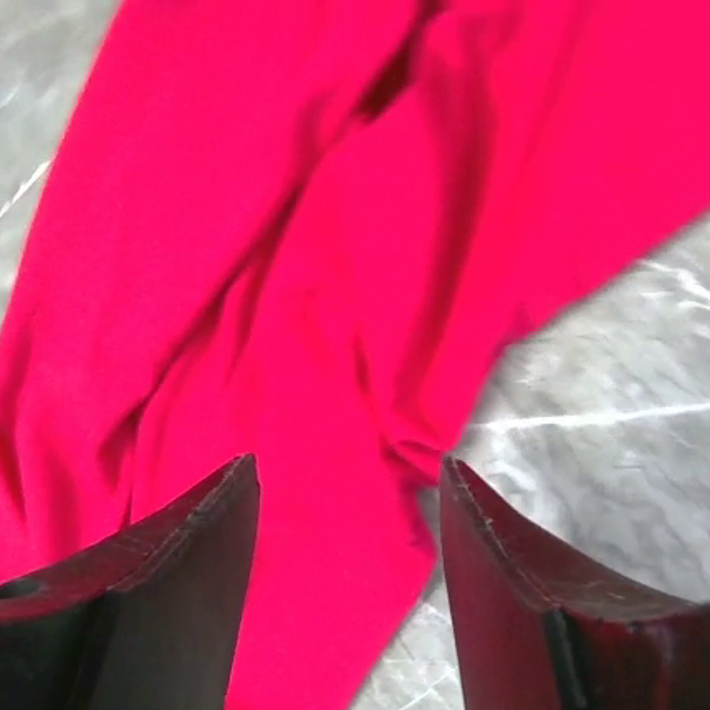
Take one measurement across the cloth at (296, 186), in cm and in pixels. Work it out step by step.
Actual size ≈ 17.8 cm
Endpoints: (109, 30), (498, 354)
Size in the image = √((498 − 109)² + (354 − 30)²) = 506 px
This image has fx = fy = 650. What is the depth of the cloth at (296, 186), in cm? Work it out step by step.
Depth = focal length × actual size ÷ size in the image = 650 × 17.8 ÷ 506 = 22.9 cm
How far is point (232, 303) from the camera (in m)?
0.242
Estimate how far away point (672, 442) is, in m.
0.204
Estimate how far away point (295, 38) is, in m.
0.203
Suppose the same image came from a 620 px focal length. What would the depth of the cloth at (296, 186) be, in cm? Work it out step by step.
Depth = focal length × actual size ÷ size in the image = 620 × 17.8 ÷ 506 = 21.8 cm
